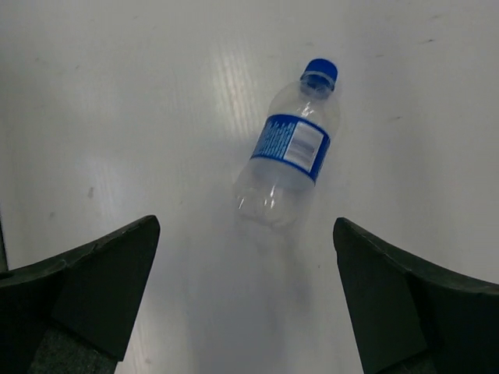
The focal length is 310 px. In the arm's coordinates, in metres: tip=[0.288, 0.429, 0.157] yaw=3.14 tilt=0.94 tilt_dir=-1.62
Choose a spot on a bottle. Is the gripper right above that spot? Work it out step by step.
Bottle: pixel (288, 160)
Spot straight below the gripper: (241, 214)
Offset right in the image ≈ 0.033 m
Offset up in the image ≈ 0.042 m
Image right, in the arm's axes = (cos(yaw), sin(yaw)) = (cos(3.14), sin(3.14)) = (-1.000, 0.002)
Image up, in the arm's axes = (-sin(yaw), cos(yaw)) = (-0.002, -1.000)
Move = offset right * image right + offset up * image up = 0.033 * (-1.000, 0.002) + 0.042 * (-0.002, -1.000) = (-0.033, -0.042) m
Target = tip + move = (0.288, 0.429) + (-0.033, -0.042) = (0.255, 0.387) m
Distance to move = sqrt((-0.033)^2 + (-0.042)^2) = 0.053 m
Lined up (within 0.02 m)? 0.053 >= 0.02, so no
